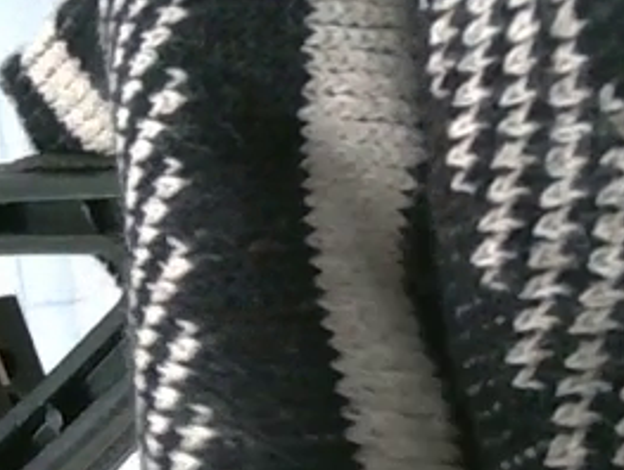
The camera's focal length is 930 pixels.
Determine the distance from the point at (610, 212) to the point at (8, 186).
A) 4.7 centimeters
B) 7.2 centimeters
B)
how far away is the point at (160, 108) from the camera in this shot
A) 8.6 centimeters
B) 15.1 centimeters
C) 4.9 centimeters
A)
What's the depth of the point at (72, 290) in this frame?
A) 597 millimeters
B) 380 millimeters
A)
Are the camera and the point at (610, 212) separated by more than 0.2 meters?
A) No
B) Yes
A)
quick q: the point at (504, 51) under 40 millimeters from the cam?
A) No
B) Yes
A)
